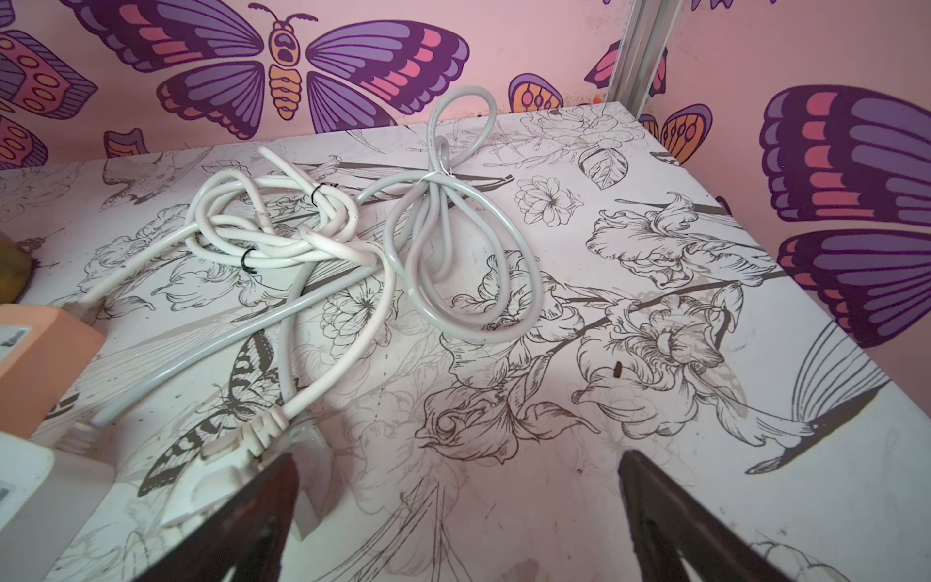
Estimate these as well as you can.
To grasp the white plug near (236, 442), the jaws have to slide left.
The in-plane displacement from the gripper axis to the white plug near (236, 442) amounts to 10 cm to the left and 4 cm down.
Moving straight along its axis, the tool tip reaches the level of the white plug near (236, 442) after 4 cm.
